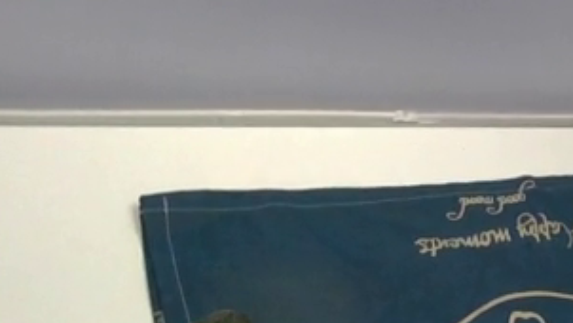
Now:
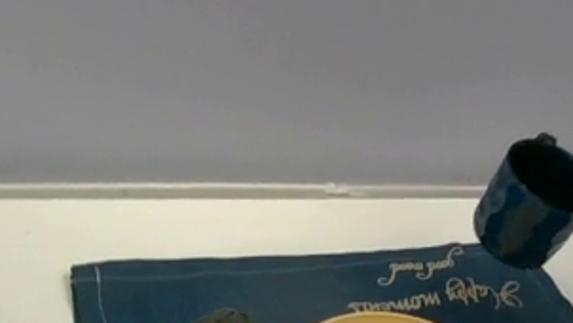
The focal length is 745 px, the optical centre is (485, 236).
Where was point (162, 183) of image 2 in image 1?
[229, 109]
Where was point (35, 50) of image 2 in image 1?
out of view
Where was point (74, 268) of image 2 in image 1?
[143, 199]
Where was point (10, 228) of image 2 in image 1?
[80, 156]
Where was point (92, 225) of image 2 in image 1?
[159, 153]
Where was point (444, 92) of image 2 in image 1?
[520, 14]
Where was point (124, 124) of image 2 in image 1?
[189, 49]
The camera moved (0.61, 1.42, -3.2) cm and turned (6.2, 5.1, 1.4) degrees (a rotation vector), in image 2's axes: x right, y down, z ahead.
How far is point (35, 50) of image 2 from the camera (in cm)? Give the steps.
Same point in image 1: out of view, so can't triangulate
Depth ≈ 61.6 cm
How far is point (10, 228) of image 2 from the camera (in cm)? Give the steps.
Same point in image 1: (80, 156)
Lens distortion: too large to triangulate
Depth ≈ 62.0 cm
